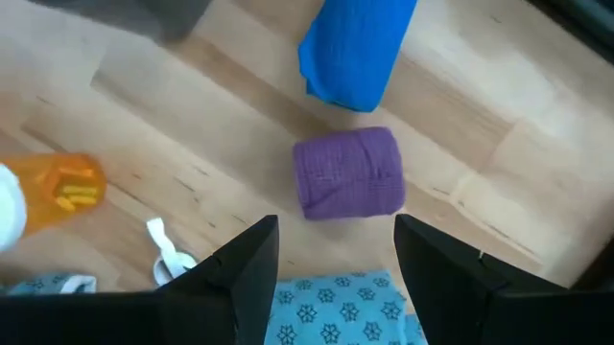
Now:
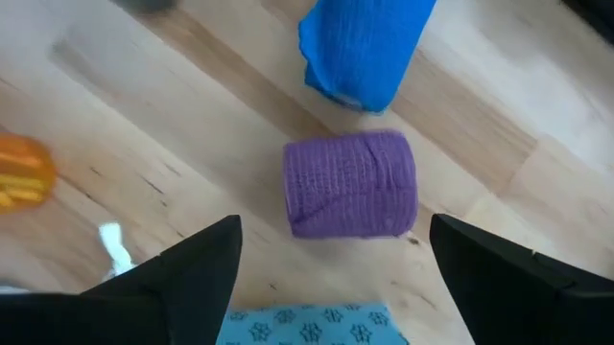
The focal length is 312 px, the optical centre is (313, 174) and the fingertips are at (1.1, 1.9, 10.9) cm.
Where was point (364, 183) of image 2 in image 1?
[359, 174]
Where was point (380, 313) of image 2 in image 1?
[382, 279]
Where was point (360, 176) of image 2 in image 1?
[356, 169]
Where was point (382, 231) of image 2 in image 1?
[377, 211]
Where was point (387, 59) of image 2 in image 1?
[372, 70]
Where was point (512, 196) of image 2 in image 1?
[491, 172]
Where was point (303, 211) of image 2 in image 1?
[312, 199]
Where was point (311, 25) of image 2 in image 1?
[307, 48]
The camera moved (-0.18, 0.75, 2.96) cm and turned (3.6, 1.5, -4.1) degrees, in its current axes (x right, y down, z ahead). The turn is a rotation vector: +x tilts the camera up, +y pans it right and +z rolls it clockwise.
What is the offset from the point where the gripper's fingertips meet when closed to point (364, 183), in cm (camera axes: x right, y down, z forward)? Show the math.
Match in image 1: (359, 174)
Lens distortion: small
Corrected for the turn = (359, 174) rotated by (-3.6, -1.5, 4.1) degrees = (350, 197)
Disparity in x = 350 - 364 = -14 px
Pixels from centre = 350 - 313 = 37 px
Depth = (focal length * move right - pixels from centre * move ahead) / disparity = (312 * (-0.18) - 37 * 2.96) / (-14) = (-56.16 - 109.52) / (-14) = -165.68 / (-14) = 11.8 cm
Right of the camera = (x - centre x) * depth / focal length = (364 - 313) * 11.8 / 312 = 1.9 cm
Down from the camera = (y - centre y) * depth / focal length = (183 - 174) * 11.8 / 312 = 0.3 cm
From the fingertips = (right, down, depth) - fingertips = (1.9, 0.3, 11.8) - (1.1, 1.9, 10.9) = (0.8, -1.6, 0.9) cm
Would the fingertips close on that exact spot? maybe
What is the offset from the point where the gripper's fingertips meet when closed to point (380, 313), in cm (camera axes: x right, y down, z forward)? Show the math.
Match in image 1: (382, 279)
Lens distortion: small
Corrected for the turn = (382, 279) rotated by (-3.6, -1.5, 4.1) degrees = (367, 305)
Disparity in x = 367 - 380 = -13 px
Pixels from centre = 367 - 313 = 54 px
Depth = (focal length * move right - pixels from centre * move ahead) / disparity = (312 * (-0.18) - 54 * 2.96) / (-13) = (-56.16 - 159.84) / (-13) = -216 / (-13) = 16.6 cm
Right of the camera = (x - centre x) * depth / focal length = (380 - 313) * 16.6 / 312 = 3.6 cm
Down from the camera = (y - centre y) * depth / focal length = (313 - 174) * 16.6 / 312 = 7.4 cm
From the fingertips = (right, down, depth) - fingertips = (3.6, 7.4, 16.6) - (1.1, 1.9, 10.9) = (2.5, 5.5, 5.7) cm
Would the fingertips close on that exact spot? no
